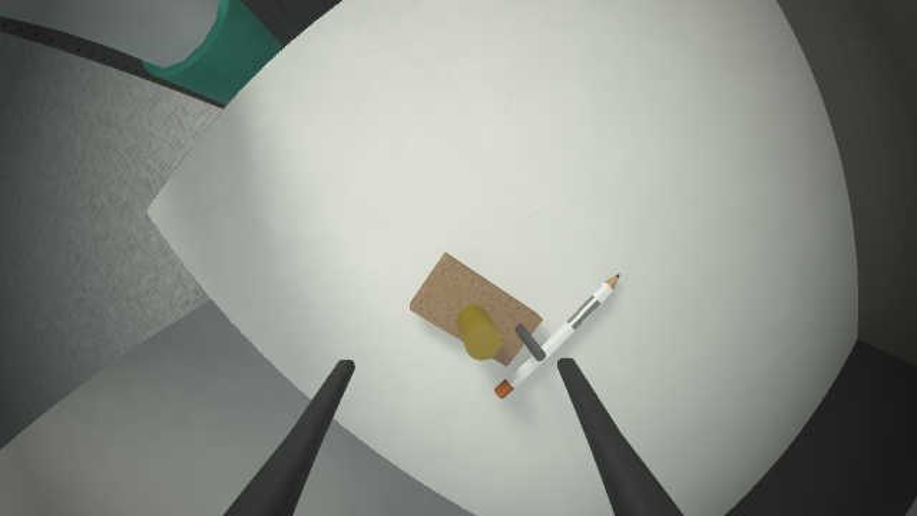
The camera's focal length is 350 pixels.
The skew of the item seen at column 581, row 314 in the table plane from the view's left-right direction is 45 deg.
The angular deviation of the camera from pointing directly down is 13 deg.
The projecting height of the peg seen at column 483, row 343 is 4 centimetres.
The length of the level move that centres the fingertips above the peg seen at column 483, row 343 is 3 centimetres.
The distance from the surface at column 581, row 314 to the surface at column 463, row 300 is 9 centimetres.
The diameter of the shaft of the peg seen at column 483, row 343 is 2 centimetres.
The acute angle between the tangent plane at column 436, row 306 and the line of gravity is 90 deg.
